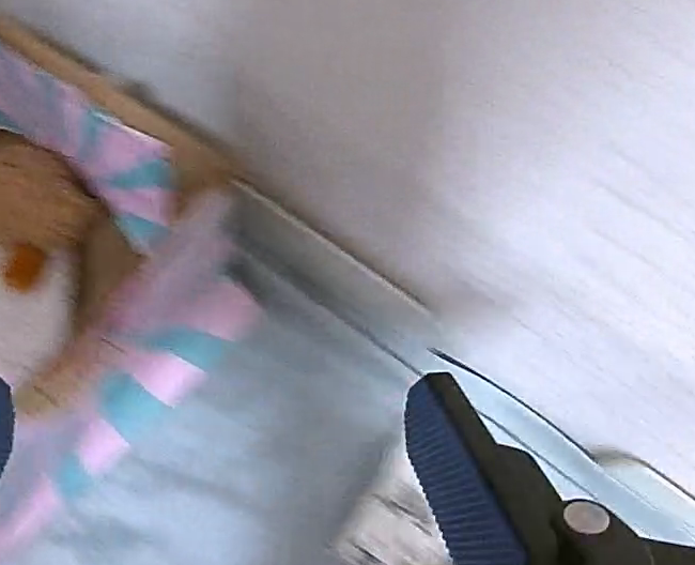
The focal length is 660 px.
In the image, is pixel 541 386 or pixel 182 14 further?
pixel 541 386

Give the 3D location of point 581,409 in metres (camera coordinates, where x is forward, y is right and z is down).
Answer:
(0.270, 0.103, 0.056)

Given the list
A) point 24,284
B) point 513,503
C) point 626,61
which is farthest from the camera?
point 24,284

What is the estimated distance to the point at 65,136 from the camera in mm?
256

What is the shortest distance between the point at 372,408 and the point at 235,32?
6.68 inches

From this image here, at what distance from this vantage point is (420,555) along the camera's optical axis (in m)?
0.266

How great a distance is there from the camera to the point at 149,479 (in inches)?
10.30

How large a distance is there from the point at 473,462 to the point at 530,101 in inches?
4.05

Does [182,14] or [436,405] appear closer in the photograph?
[436,405]

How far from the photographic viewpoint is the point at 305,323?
0.978 ft

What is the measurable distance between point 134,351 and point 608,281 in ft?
0.542

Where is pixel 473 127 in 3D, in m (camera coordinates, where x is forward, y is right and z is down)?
(0.181, 0.037, -0.043)

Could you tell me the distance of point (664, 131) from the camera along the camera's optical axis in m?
0.145

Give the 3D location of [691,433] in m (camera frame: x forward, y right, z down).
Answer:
(0.241, 0.145, 0.064)

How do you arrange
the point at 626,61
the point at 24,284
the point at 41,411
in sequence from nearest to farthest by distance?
the point at 626,61
the point at 41,411
the point at 24,284

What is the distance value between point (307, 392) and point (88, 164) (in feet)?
0.454

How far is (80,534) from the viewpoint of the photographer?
247 mm

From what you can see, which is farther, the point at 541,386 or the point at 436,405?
the point at 541,386

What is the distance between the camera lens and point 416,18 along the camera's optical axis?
0.158 metres

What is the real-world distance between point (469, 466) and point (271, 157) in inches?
6.96

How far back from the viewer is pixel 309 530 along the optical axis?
26.4cm

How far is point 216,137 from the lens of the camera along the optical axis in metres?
0.253

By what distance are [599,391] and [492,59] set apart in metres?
0.153
